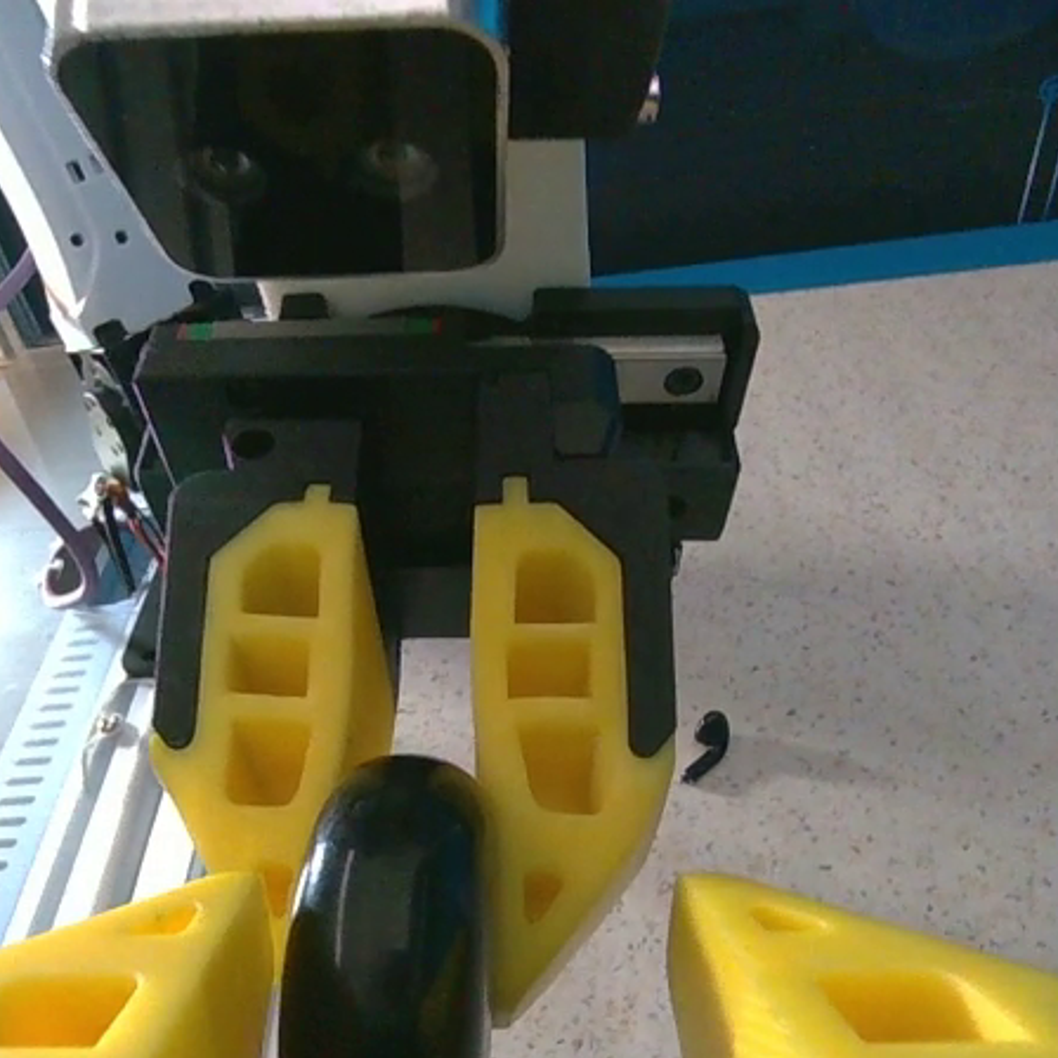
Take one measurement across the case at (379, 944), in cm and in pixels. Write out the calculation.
Real size ≈ 1.9 cm
Opposite edges: (286, 944), (487, 944)
Size in pixels = 487 - 286 = 201 px
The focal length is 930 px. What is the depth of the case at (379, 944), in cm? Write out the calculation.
Distance = focal length * real size / size in pixels = 930 * 1.9 / 201 = 8.8 cm
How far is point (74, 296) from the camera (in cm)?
39.1
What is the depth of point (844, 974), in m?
0.070
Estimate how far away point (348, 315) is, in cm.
14.9
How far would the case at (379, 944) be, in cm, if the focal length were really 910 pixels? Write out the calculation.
Distance = focal length * real size / size in pixels = 910 * 1.9 / 201 = 8.6 cm
